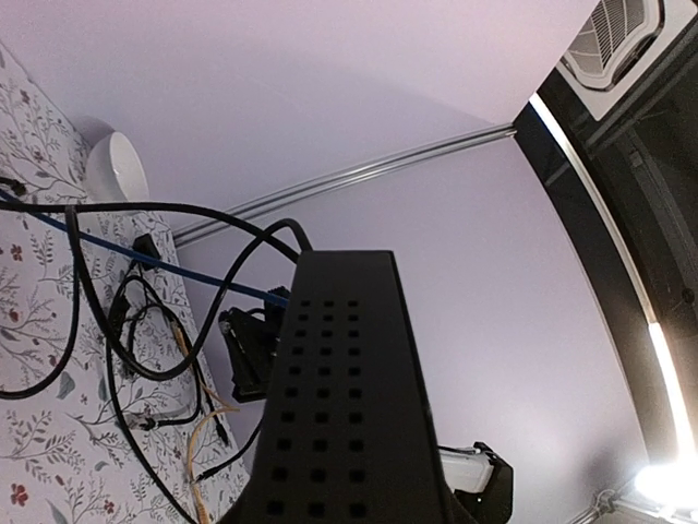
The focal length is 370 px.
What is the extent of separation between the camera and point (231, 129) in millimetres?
575

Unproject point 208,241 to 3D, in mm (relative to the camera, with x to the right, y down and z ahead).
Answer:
(-321, -35, 834)

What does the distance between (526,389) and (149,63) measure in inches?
37.42

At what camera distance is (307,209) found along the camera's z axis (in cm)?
86.6

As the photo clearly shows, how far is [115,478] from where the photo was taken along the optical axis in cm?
25.9

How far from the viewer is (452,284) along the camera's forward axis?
834mm

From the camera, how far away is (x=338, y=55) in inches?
19.92

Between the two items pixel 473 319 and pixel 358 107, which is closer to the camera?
pixel 358 107

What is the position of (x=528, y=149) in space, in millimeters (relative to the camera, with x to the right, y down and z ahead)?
(1360, -801, 2463)

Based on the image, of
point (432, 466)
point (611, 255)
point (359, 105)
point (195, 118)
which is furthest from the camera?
point (611, 255)

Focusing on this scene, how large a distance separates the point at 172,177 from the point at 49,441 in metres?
0.52

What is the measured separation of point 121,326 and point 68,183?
0.619 ft

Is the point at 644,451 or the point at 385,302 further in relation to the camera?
the point at 644,451

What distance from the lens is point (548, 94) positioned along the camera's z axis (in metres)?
2.07

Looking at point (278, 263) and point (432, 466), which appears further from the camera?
point (278, 263)

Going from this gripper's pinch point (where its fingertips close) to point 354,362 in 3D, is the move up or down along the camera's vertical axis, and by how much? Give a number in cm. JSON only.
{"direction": "up", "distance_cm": 3.2}

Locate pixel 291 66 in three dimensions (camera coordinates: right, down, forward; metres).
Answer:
(-0.079, -0.279, 0.493)

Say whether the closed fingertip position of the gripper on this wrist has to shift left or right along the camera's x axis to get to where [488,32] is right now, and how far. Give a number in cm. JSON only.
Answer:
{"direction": "right", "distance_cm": 25.3}

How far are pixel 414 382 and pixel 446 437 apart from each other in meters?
0.79

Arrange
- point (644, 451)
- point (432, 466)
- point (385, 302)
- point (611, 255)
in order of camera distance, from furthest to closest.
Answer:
point (611, 255) > point (644, 451) > point (385, 302) > point (432, 466)

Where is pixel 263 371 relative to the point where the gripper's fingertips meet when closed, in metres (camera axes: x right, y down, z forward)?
(-0.082, 0.062, 0.256)

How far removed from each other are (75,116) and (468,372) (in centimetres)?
87.3

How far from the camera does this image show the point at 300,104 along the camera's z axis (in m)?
0.58

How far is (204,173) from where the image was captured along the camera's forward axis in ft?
2.16

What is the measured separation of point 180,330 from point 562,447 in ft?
2.91

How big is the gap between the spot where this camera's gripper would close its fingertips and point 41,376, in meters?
0.29

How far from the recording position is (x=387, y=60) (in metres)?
0.55
